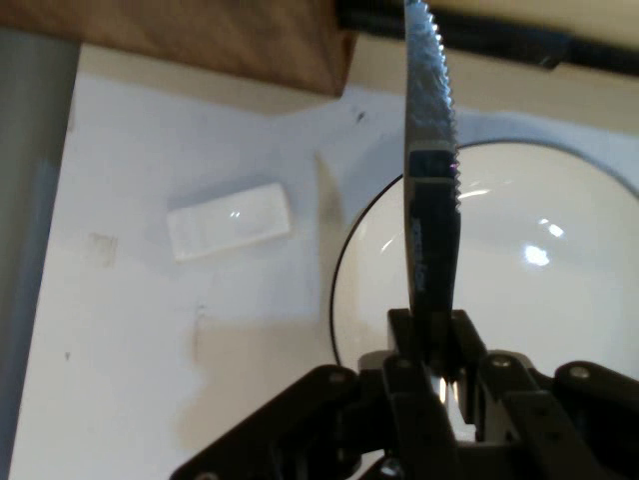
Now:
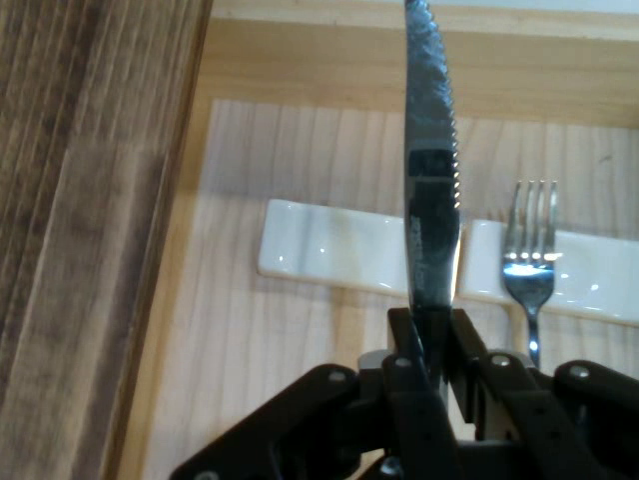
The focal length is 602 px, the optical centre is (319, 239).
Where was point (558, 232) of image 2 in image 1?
out of view
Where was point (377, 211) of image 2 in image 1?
out of view
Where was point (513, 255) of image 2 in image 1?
out of view
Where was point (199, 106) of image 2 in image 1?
out of view
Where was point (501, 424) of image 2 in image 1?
on the gripper
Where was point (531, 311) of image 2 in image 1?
out of view
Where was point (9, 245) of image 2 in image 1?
out of view
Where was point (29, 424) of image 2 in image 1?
out of view
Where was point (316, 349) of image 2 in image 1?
out of view
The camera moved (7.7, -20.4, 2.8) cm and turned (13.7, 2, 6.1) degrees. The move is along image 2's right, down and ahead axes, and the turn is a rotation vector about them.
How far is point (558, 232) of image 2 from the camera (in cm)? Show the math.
Match in image 1: out of view, so can't triangulate
Depth ≈ 33.3 cm
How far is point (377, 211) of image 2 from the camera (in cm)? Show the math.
Match in image 1: out of view, so can't triangulate
Depth ≈ 37.1 cm
